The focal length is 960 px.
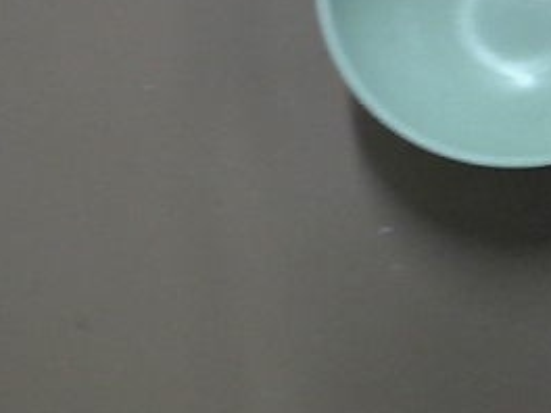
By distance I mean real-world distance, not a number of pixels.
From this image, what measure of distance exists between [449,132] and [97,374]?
0.178m

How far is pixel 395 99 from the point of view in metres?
0.332

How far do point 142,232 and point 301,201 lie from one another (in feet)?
0.225

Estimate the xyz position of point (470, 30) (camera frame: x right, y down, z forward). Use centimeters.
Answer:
(7.3, -6.6, 35.6)

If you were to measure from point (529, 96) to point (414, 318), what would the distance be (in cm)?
9.2

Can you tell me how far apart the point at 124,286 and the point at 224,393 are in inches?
2.36

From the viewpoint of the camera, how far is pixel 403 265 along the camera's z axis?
0.367 m

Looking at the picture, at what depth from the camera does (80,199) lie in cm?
40.9

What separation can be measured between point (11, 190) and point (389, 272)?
16.8cm

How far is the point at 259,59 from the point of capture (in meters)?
0.389

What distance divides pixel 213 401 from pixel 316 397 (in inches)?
1.63

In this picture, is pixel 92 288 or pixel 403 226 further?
pixel 92 288

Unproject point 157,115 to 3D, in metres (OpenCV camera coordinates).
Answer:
(-0.049, -0.038, 0.401)

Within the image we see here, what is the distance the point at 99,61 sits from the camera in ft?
1.347

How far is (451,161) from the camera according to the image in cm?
36.4

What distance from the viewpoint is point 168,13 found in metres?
0.402

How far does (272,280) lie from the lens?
15.05 inches

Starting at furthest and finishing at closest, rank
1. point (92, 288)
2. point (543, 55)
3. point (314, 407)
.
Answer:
point (92, 288), point (314, 407), point (543, 55)

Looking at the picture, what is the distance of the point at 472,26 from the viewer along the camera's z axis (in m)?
0.356

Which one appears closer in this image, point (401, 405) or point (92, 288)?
point (401, 405)

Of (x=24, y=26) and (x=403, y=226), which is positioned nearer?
(x=403, y=226)

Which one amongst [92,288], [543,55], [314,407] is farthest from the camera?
[92,288]

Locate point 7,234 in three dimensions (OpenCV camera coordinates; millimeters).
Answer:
(-115, 12, 419)
